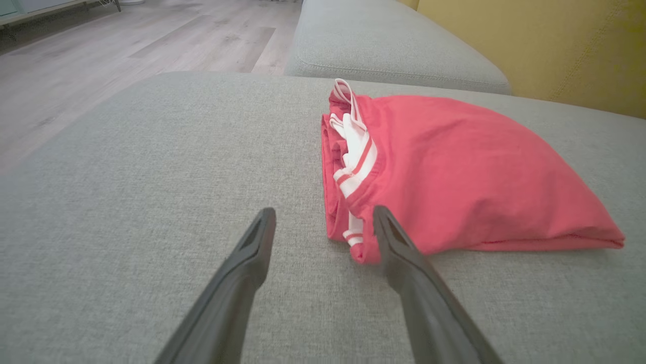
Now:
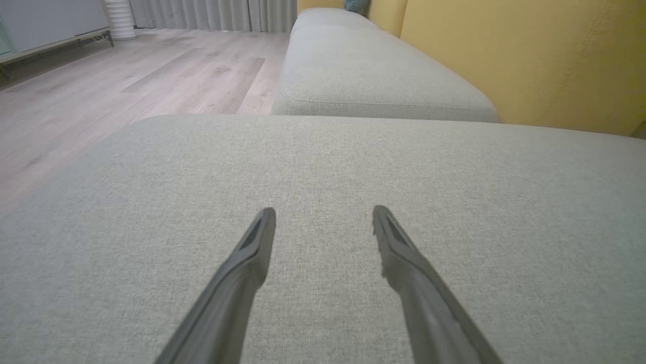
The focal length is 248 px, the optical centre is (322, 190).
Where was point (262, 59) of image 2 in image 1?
[272, 29]
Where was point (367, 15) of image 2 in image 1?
out of view
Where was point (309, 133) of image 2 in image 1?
[323, 91]
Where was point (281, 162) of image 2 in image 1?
[296, 114]
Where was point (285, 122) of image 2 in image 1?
[300, 81]
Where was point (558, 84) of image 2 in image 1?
[576, 61]
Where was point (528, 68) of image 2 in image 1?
[547, 43]
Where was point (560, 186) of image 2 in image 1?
[568, 151]
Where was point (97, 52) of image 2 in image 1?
[104, 16]
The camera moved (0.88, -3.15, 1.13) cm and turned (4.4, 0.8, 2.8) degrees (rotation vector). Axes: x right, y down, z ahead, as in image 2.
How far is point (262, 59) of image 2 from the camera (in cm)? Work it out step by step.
In image 1: (272, 29)
Lens distortion: small
Corrected for the turn = (272, 29) rotated by (-4.4, -0.8, -2.8) degrees = (264, 57)
Parallax in x = 264 - 262 = 2 px, too small to triangulate
Depth ≈ 209.5 cm
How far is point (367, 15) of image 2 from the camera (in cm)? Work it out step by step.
In image 1: out of view, so can't triangulate
Depth ≈ 206.0 cm
